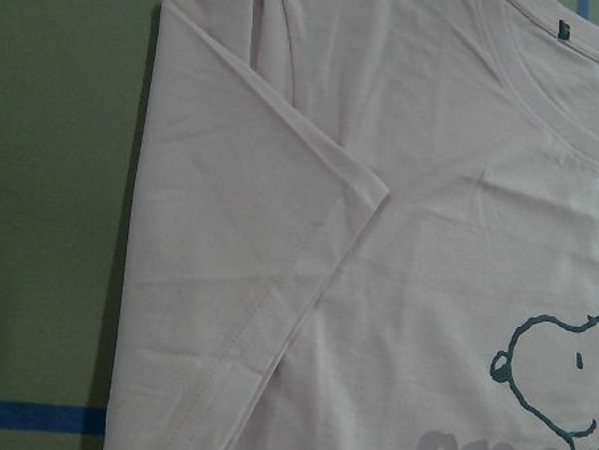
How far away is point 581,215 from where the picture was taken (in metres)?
0.351

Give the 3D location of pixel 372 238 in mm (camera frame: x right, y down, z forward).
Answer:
(35, 7, 297)

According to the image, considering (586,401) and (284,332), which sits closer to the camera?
(284,332)

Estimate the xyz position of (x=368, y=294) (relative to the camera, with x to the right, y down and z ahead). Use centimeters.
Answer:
(3.3, 3.3, 29.0)

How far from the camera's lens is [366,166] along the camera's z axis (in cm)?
30.4

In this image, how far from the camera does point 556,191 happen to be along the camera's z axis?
1.139 ft

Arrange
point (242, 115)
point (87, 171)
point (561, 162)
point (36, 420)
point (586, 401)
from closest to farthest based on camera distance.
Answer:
point (36, 420) < point (87, 171) < point (242, 115) < point (586, 401) < point (561, 162)

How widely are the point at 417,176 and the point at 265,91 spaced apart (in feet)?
0.287

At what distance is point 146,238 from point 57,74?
0.075 metres

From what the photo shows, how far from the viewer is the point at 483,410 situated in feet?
0.990

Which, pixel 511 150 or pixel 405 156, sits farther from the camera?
pixel 511 150

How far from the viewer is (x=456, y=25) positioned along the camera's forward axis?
34.2 cm

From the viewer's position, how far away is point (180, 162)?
0.269 metres

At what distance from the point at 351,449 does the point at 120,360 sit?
0.355ft

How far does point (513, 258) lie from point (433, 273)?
5.3cm

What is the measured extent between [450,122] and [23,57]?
20.4 centimetres

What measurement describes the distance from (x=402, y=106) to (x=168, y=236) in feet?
0.456

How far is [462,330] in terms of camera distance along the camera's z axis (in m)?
0.306

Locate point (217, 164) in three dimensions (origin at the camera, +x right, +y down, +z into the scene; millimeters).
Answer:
(-36, -26, 276)

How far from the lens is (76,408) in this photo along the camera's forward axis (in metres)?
0.236

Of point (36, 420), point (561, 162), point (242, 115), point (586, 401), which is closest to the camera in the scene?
point (36, 420)

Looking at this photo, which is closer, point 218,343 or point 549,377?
point 218,343

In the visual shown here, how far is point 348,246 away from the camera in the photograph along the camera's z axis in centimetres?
29.0
